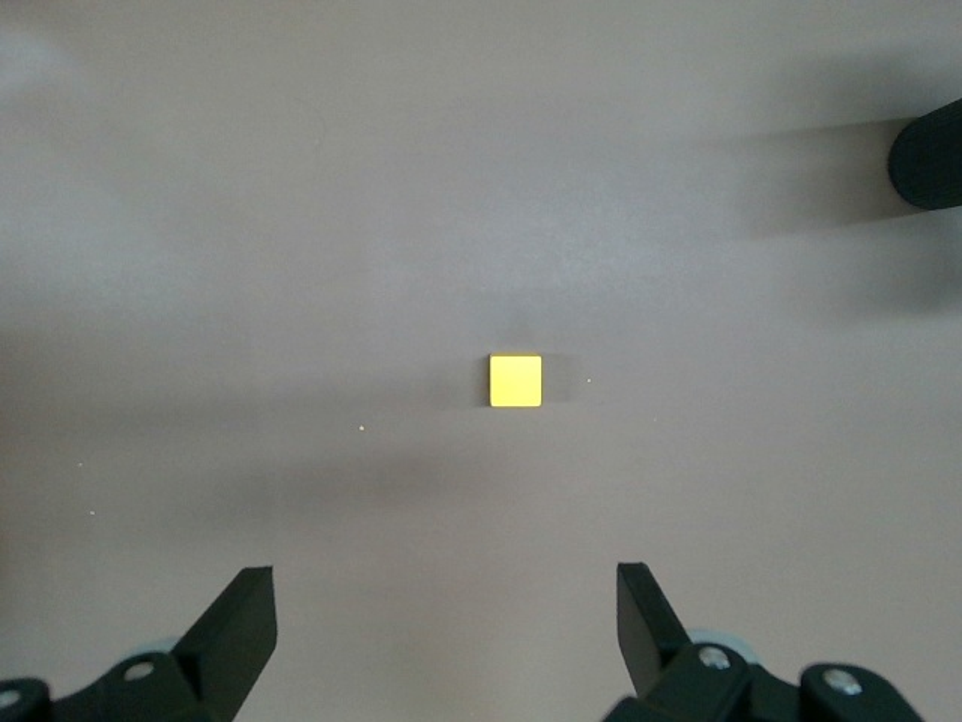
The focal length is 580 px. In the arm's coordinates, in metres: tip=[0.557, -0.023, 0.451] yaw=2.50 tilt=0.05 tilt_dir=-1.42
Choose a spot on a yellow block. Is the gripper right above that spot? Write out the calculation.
Yellow block: at (516, 372)
Where the gripper would land: (485, 384)
Offset right in the image ~ 0.032 m
Offset up in the image ~ 0.016 m
Image right, in the arm's axes = (cos(yaw), sin(yaw)) = (cos(2.50), sin(2.50)) = (-0.801, 0.598)
Image up, in the arm's axes = (-sin(yaw), cos(yaw)) = (-0.598, -0.801)
Move = offset right * image right + offset up * image up = 0.032 * (-0.801, 0.598) + 0.016 * (-0.598, -0.801) = (-0.035, 0.006) m
Target = tip + move = (0.557, -0.023) + (-0.035, 0.006) = (0.522, -0.017) m
Distance to move = sqrt((-0.035)**2 + 0.006**2) = 0.036 m
Lined up (within 0.02 m)? 0.036 >= 0.02, so no
